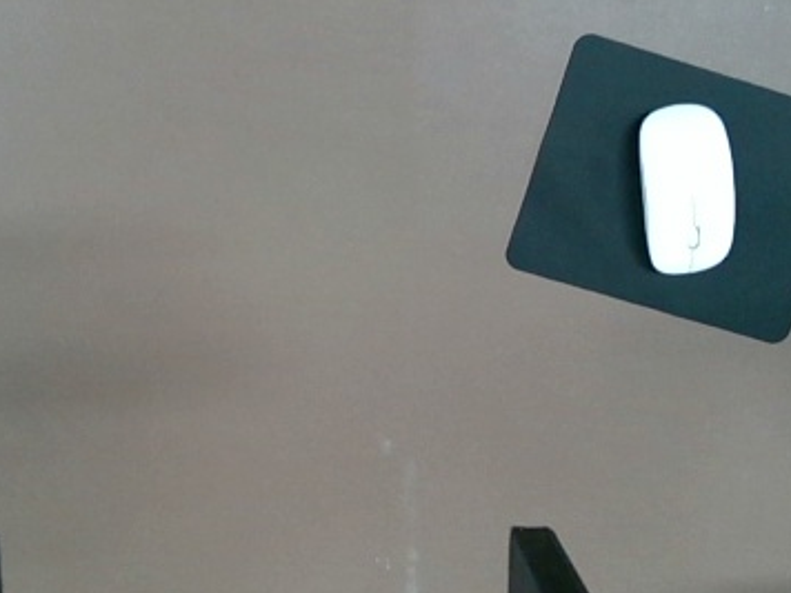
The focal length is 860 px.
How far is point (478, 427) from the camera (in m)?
0.604
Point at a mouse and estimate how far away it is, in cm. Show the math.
Pixel: (685, 189)
Opposite edges: (681, 104), (694, 272)
Size in the image = √((694 − 681)² + (272 − 104)²) = 169 px
Actual size ≈ 11.1 cm
Distance from the camera = focal length × actual size ÷ size in the image = 860 × 11.1 ÷ 169 = 56.5 cm
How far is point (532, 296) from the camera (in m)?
0.588
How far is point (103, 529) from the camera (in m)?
0.616
